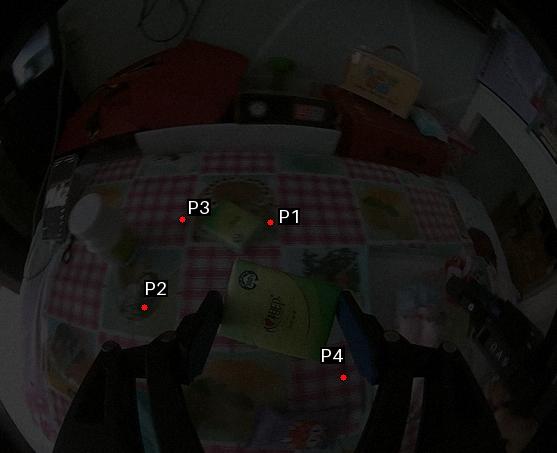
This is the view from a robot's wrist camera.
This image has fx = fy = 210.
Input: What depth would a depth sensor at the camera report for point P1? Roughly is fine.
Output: 281 mm.
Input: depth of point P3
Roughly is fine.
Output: 271 mm.
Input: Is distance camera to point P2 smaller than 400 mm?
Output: Yes.
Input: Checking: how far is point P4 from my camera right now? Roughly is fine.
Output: 194 mm.
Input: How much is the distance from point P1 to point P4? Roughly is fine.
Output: 211 mm.
